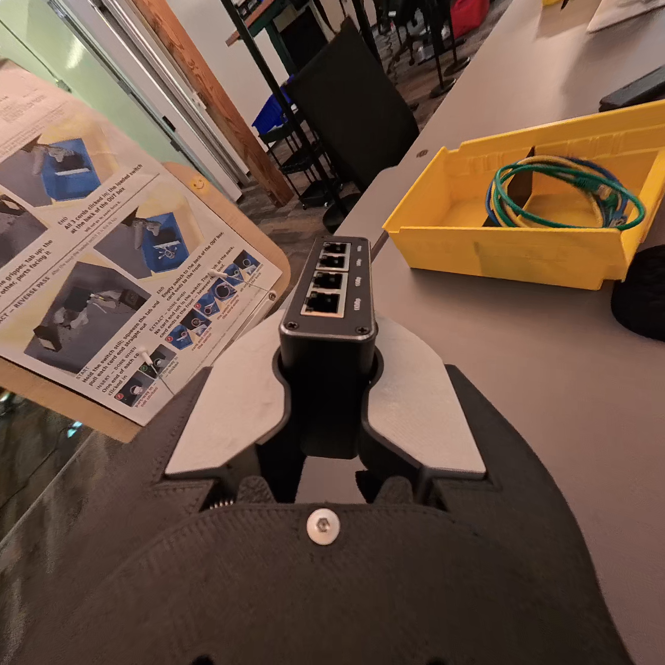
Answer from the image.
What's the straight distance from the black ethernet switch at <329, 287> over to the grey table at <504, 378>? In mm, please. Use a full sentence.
As the crow flies, the black ethernet switch at <329, 287> to the grey table at <504, 378> is 321 mm.
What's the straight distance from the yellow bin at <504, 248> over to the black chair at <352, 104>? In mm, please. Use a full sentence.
As the crow flies, the yellow bin at <504, 248> to the black chair at <352, 104> is 861 mm.
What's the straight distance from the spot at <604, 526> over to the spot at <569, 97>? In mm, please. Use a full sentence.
As the crow flies, the spot at <604, 526> to the spot at <569, 97> is 845 mm.
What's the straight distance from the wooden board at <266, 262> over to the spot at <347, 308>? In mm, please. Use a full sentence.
As the crow flies, the wooden board at <266, 262> to the spot at <347, 308> is 376 mm.
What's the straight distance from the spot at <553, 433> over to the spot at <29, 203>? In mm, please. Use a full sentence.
As the crow flies, the spot at <553, 433> to the spot at <29, 203> is 613 mm.
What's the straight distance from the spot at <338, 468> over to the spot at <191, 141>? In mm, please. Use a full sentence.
As the crow flies, the spot at <338, 468> to the spot at <191, 141> is 4349 mm.
